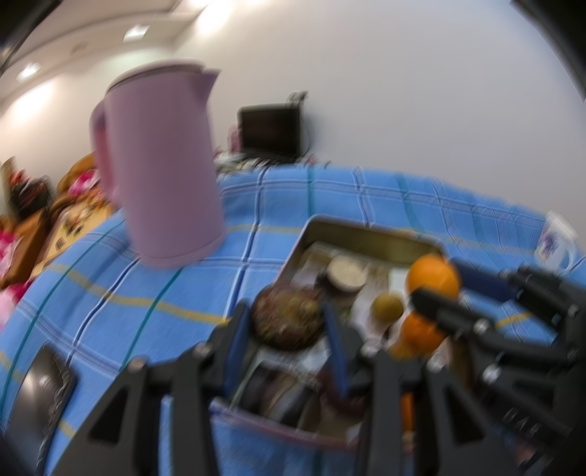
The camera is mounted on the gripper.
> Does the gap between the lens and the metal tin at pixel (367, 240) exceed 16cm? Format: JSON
{"result": true}
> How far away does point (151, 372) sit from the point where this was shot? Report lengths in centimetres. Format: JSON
{"result_cm": 6.3}
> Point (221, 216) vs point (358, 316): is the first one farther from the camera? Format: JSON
{"result": true}
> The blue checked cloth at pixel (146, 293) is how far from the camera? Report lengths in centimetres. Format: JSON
{"result_cm": 19.7}
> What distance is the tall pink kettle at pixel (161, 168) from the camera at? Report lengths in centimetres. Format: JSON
{"result_cm": 18.4}
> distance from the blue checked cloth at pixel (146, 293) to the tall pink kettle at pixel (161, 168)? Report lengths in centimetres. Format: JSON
{"result_cm": 12.7}
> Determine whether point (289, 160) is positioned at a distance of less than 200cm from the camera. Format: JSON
{"result": true}
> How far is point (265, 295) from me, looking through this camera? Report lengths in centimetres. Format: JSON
{"result_cm": 11.2}
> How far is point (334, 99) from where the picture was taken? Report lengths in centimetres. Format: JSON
{"result_cm": 130.6}
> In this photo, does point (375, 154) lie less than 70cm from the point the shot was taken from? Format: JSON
{"result": false}
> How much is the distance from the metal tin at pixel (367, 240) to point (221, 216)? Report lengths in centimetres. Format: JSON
{"result_cm": 17.8}
